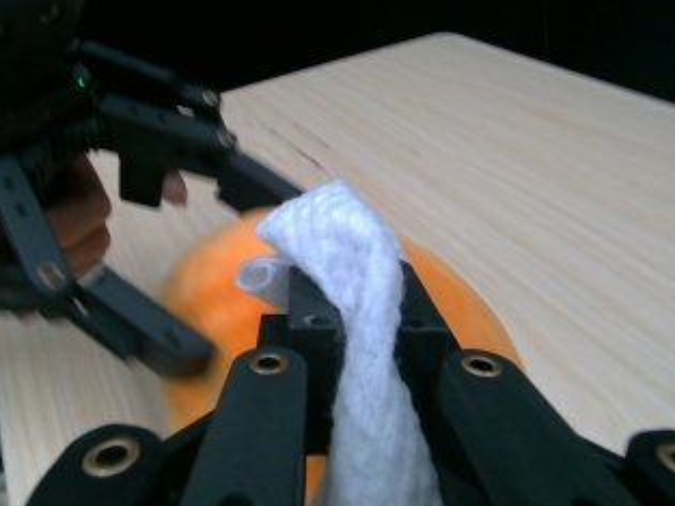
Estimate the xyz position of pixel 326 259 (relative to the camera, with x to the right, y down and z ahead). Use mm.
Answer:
(-2, 1, 88)

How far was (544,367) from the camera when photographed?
0.25 meters

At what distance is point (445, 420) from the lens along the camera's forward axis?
64mm

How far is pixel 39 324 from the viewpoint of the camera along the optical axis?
26.8cm

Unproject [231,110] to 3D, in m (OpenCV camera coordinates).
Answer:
(-0.112, -0.150, 0.487)

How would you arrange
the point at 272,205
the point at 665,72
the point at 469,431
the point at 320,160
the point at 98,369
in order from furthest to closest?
the point at 665,72, the point at 320,160, the point at 98,369, the point at 272,205, the point at 469,431

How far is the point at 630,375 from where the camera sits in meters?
0.24

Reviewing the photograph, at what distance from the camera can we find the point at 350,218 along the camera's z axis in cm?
8.9

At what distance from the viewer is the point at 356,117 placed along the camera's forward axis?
0.47m

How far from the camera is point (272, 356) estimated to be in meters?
0.07

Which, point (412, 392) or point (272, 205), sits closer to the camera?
point (412, 392)

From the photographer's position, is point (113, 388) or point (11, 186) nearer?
point (11, 186)

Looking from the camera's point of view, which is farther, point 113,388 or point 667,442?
point 113,388

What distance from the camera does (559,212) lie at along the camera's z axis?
1.143ft

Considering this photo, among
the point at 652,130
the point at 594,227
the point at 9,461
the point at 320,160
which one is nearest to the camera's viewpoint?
the point at 9,461

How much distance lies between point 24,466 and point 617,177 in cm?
43.2

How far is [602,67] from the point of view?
145.5cm

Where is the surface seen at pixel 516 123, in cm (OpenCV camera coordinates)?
(16.6, -12.1, 45.2)

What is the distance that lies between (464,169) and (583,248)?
114 millimetres

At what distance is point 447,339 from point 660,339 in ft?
0.80

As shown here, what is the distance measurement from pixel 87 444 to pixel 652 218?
382mm

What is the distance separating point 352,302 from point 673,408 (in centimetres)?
22.5

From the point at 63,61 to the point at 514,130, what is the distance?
385 millimetres
